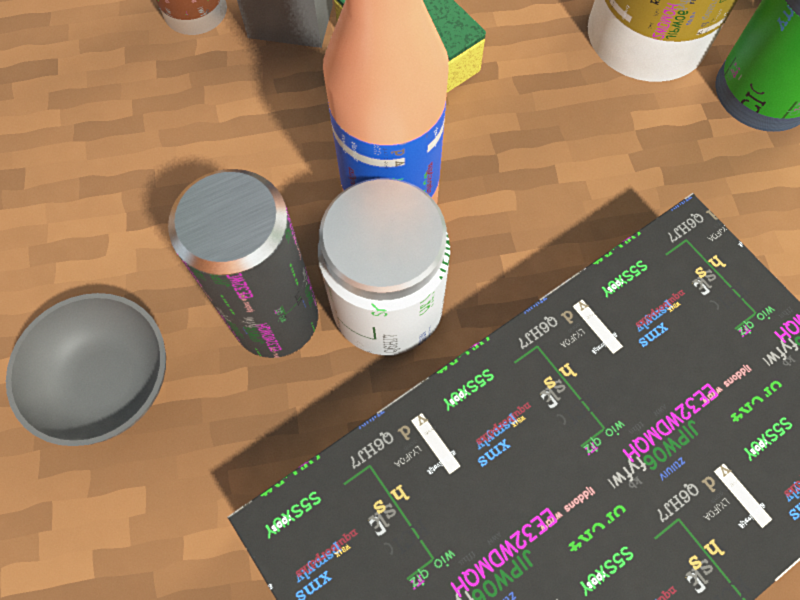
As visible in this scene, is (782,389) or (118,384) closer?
(782,389)

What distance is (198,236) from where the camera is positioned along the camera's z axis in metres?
0.313

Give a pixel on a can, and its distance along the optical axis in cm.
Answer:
(246, 259), 31.0 cm

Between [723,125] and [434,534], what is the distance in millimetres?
343

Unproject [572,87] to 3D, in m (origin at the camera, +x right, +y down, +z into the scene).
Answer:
(0.121, -0.149, 0.503)

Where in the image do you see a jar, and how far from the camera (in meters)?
(384, 264), 0.344 meters

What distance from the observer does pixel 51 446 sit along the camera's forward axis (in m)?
0.414

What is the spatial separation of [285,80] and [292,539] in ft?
1.040

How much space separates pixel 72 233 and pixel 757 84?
452mm

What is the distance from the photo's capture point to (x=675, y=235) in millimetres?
403

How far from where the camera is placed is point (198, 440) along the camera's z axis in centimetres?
41.4

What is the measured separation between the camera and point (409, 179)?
15.20 inches

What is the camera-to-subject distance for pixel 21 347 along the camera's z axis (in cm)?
40.7

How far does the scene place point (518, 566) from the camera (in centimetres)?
34.0

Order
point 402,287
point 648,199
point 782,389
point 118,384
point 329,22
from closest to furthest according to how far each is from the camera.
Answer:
point 402,287, point 782,389, point 118,384, point 648,199, point 329,22

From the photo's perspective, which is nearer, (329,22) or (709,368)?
(709,368)

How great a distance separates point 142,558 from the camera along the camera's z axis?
1.283 ft

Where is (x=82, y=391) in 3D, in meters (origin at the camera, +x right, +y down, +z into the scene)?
(-0.187, 0.054, 0.421)

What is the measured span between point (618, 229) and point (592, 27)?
15.6cm
